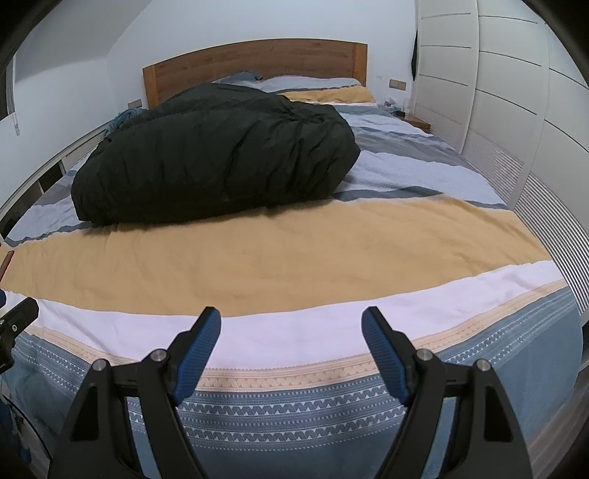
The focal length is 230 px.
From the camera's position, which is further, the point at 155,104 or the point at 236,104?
the point at 155,104

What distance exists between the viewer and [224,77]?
1.43 m

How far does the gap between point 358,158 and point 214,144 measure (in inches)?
12.96

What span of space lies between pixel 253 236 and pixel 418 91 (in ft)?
7.11

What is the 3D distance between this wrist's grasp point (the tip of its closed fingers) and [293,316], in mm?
85

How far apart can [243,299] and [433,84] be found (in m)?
2.09

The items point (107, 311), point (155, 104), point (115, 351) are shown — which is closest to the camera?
point (115, 351)

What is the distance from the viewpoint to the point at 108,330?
0.18 metres

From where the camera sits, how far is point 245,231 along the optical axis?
29.8cm

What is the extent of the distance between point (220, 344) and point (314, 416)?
10.4cm

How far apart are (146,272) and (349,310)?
247 mm

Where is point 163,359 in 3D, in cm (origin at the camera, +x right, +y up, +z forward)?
(-4.8, -4.1, 6.8)

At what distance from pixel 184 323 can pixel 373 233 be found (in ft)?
0.83

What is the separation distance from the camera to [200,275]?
0.25 m

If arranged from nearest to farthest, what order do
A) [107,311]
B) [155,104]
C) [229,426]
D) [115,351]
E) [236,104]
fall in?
[229,426], [115,351], [107,311], [236,104], [155,104]

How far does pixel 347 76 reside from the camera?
144.6 centimetres

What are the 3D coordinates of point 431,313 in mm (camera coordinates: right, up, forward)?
(149, -69, 202)

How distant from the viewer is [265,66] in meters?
1.40

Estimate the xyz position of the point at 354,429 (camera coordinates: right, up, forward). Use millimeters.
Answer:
(49, -142, 132)

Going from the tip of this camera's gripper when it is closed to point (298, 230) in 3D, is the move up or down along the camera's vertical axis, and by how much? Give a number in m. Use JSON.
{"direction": "up", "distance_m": 0.060}

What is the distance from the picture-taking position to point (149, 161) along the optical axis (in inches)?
10.83

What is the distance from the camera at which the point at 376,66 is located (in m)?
1.39

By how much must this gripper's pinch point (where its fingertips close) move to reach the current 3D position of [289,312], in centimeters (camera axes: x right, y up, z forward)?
(-0.2, -2.5, 8.4)

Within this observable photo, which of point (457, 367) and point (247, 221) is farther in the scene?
point (247, 221)

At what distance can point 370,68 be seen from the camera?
141.2 cm

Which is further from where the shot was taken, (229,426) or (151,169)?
(151,169)

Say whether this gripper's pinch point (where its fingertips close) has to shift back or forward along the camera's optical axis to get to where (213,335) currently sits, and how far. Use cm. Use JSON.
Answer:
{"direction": "back", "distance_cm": 2.8}
